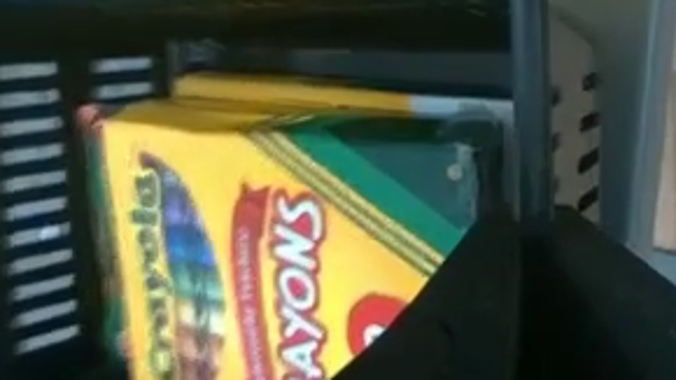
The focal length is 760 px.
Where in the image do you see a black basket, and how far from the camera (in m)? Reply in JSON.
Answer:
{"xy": [252, 52], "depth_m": 0.179}

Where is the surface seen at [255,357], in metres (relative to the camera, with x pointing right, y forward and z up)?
(-0.017, 0.172, -0.035)

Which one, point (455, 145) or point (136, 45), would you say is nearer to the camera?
point (455, 145)

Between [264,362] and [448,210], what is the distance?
6.2cm

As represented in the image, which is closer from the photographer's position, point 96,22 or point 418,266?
point 418,266

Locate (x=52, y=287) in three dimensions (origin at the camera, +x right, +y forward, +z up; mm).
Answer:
(-73, 215, -25)

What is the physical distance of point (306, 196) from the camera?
151mm

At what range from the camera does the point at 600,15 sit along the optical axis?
147mm

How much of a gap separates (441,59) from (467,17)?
0.015m

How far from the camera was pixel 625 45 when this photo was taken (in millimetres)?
145

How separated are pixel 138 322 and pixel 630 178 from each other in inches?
4.81

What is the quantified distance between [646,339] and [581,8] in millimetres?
101

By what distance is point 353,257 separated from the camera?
14.6 centimetres

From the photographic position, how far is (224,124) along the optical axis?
16.7cm

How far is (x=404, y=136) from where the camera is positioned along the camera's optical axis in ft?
0.446

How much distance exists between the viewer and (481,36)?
13.0cm

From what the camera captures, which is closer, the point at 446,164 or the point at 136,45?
the point at 446,164

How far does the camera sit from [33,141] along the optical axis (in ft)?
0.677
